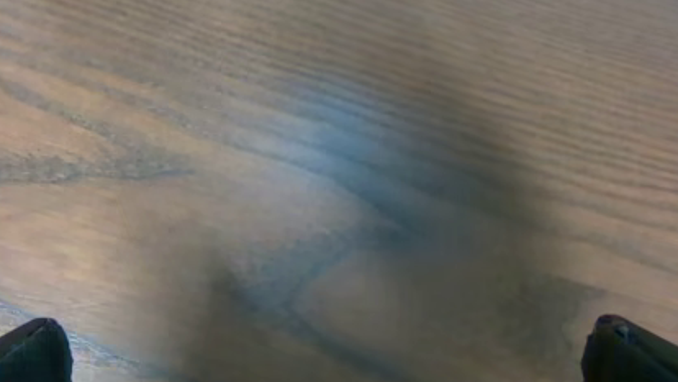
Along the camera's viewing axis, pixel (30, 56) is 18 cm out.
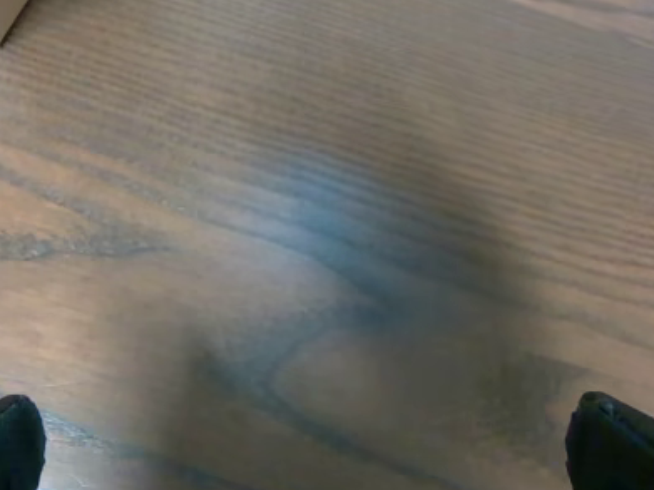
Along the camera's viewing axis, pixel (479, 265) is 21 cm out.
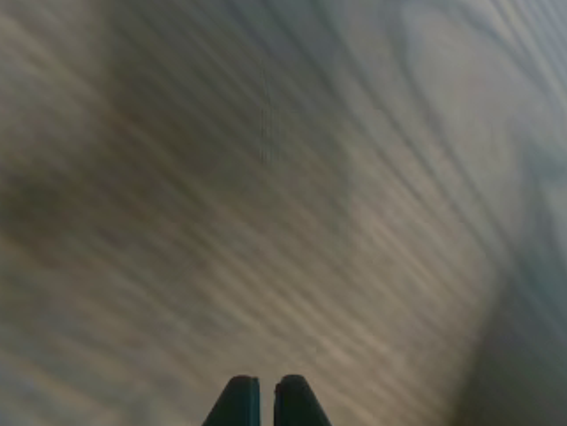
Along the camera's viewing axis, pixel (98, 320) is 16 cm out.
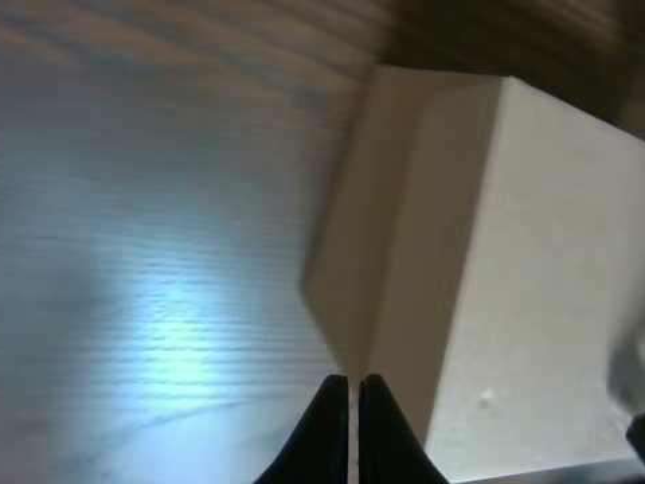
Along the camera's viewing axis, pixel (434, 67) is 23 cm out.
